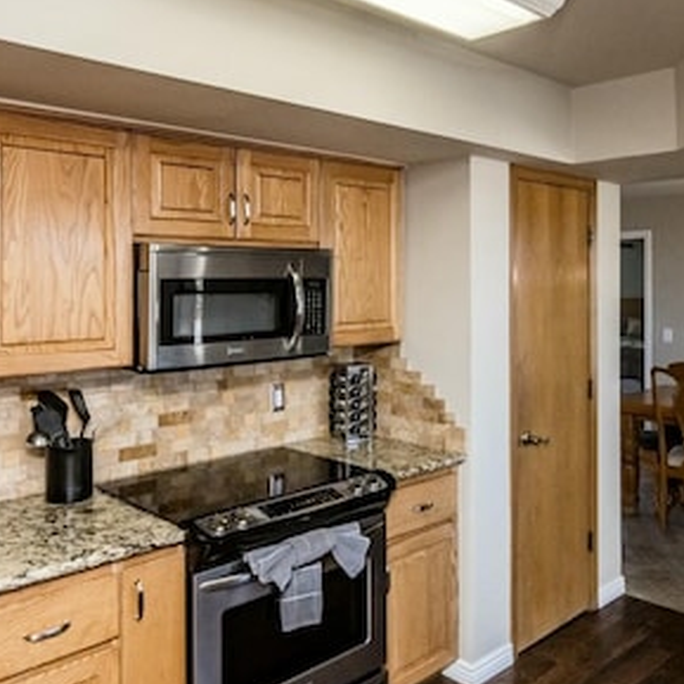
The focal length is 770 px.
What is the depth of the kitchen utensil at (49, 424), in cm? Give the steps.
Endpoints: (44, 403), (44, 447)
True size ~ 13.6 cm
Apparent size = 447 - 403 = 44 px
Distance = focal length * true size / apparent size = 770 * 13.6 / 44 = 238.0 cm
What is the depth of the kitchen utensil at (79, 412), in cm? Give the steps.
Endpoints: (72, 388), (87, 437)
True size ~ 16.4 cm
Apparent size = sqrt((87 - 72)**2 + (437 - 388)**2) = 51 px
Distance = focal length * true size / apparent size = 770 * 16.4 / 51 = 247.6 cm
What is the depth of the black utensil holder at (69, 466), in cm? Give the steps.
Endpoints: (70, 438), (70, 504)
True size ~ 20.4 cm
Apparent size = 504 - 438 = 66 px
Distance = focal length * true size / apparent size = 770 * 20.4 / 66 = 238.0 cm
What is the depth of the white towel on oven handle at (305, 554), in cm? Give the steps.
Endpoints: (246, 564), (369, 542)
True size ~ 38.1 cm
Apparent size = sqrt((369 - 246)**2 + (564 - 542)**2) = 125 px
Distance = focal length * true size / apparent size = 770 * 38.1 / 125 = 234.7 cm
